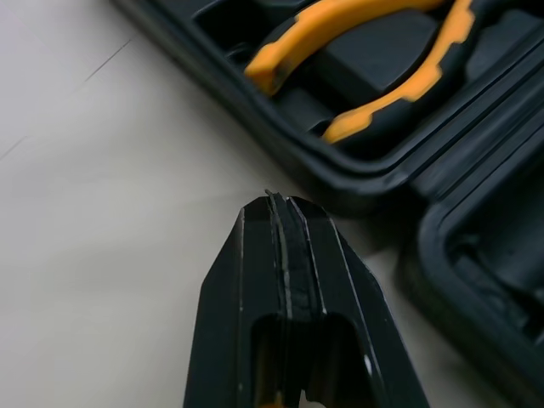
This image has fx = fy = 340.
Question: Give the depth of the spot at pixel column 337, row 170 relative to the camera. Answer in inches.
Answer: It's 3.5 inches away.

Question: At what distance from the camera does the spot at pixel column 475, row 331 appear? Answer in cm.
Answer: About 7.7 centimeters.

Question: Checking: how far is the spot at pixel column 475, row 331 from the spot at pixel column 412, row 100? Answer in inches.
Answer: I get 2.4 inches.

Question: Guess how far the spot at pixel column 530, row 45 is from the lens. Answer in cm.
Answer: The camera is 9.9 centimeters from the spot at pixel column 530, row 45.

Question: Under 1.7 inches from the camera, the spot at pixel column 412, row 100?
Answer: No

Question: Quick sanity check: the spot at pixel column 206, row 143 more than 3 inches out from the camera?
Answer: Yes

